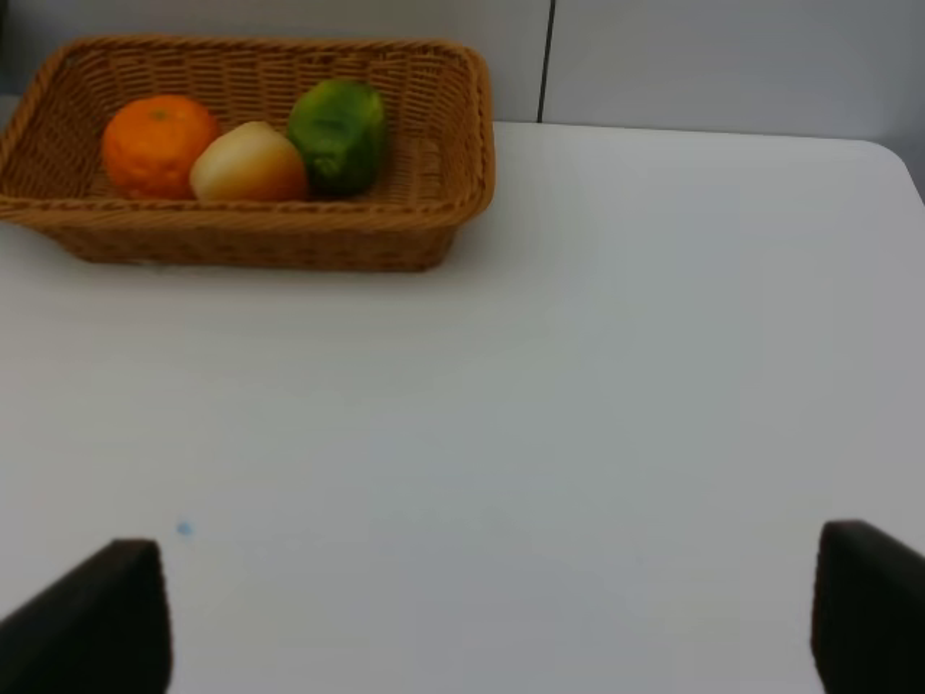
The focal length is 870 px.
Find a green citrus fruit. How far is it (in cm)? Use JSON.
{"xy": [340, 133], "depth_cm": 56.1}
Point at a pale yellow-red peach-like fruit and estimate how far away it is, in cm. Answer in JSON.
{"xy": [249, 162], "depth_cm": 52.0}
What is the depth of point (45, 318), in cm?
52.2
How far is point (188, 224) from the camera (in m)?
0.48
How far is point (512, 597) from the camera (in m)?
0.41
